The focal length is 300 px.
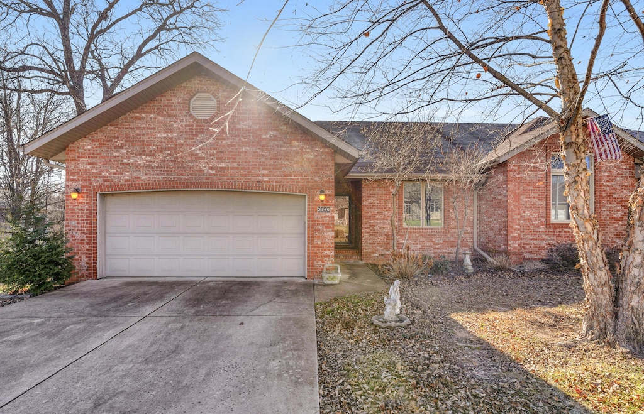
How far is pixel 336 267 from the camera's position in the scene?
26.1ft

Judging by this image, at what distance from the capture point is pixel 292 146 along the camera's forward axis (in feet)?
25.2

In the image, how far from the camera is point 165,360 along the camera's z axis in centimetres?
371

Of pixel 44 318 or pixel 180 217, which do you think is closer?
pixel 44 318

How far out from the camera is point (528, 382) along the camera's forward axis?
11.1ft

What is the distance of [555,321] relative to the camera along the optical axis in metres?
5.20

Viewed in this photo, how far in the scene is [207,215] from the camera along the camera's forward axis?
26.4 feet

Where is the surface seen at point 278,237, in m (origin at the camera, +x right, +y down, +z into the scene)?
(-1.18, 0.83, 8.08)

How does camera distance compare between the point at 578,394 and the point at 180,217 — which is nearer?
the point at 578,394

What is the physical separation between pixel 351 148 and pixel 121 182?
5855 millimetres

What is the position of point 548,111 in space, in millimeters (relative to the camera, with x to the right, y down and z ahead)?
(3360, -1421, 4445)

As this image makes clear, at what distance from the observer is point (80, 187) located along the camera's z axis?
297 inches

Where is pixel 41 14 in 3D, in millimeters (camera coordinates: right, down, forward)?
(-11935, -8224, 12742)

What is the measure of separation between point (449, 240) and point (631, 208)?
6855mm

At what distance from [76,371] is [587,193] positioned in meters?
6.98

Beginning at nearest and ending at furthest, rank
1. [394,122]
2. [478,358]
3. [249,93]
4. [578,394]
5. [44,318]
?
[578,394], [478,358], [44,318], [249,93], [394,122]

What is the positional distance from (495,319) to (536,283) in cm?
359

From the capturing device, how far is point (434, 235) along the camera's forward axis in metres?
10.9

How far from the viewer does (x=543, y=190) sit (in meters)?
9.94

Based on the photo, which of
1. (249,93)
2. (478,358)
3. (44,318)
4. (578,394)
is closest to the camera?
(578,394)

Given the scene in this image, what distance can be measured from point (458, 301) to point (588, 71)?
4648mm

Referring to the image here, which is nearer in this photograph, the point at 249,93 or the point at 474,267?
the point at 249,93

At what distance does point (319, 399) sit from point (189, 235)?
245 inches
